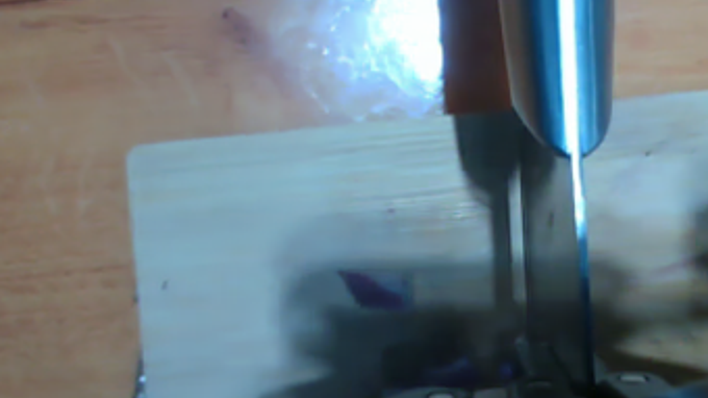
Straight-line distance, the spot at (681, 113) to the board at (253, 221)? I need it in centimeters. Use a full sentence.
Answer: The segment joining the spot at (681, 113) and the board at (253, 221) has a length of 12.7 cm.
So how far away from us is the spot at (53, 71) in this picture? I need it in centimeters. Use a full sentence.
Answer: The camera sees the spot at (53, 71) at a depth of 28.7 cm.
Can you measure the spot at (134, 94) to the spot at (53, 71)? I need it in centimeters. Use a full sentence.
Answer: The segment joining the spot at (134, 94) and the spot at (53, 71) has a length of 2.5 cm.
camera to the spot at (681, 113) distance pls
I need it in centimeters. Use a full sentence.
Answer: The camera sees the spot at (681, 113) at a depth of 26.8 cm.
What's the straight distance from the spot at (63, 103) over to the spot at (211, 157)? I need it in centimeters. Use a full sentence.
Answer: The real-world distance between the spot at (63, 103) and the spot at (211, 157) is approximately 5.3 cm.
